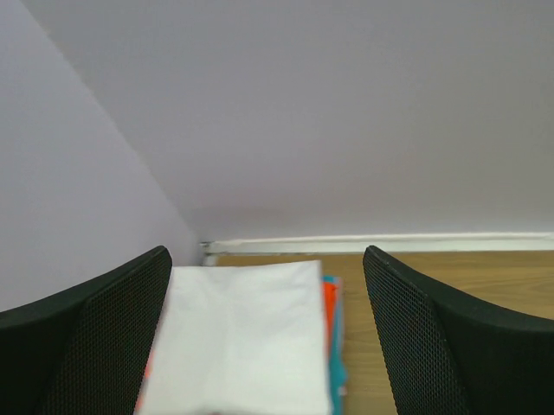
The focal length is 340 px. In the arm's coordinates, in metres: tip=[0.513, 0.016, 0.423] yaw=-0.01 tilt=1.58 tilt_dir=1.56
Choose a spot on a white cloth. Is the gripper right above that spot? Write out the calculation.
White cloth: at (239, 349)
Going straight down, the gripper lands at: (323, 398)
Gap right in the picture ≈ -0.096 m
Gap up in the picture ≈ 0.054 m
Picture right, in the arm's axes = (cos(yaw), sin(yaw)) = (cos(-0.01), sin(-0.01)) = (1.000, -0.010)
Picture up, in the arm's axes = (-sin(yaw), cos(yaw)) = (0.010, 1.000)
Move = gap right × picture right + gap up × picture up = -0.096 × (1.000, -0.010) + 0.054 × (0.010, 1.000) = (-0.095, 0.055) m
Goal = tip + move = (0.513, 0.016) + (-0.095, 0.055) = (0.418, 0.071) m
Length of the move = √((-0.095)² + 0.055²) = 0.110 m
Lined up (within 0.02 m)? 0.110 ≥ 0.02, so no
